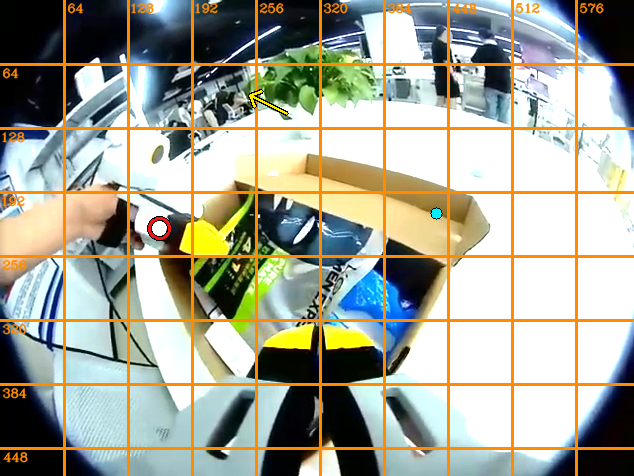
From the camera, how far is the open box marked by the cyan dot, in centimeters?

Approx. 25.3 cm.

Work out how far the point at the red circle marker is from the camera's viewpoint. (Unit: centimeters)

Approx. 14.6 cm.

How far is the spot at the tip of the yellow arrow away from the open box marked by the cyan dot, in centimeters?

Approx. 56.9 cm.

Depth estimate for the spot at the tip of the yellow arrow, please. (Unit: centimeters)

Approx. 48.8 cm.

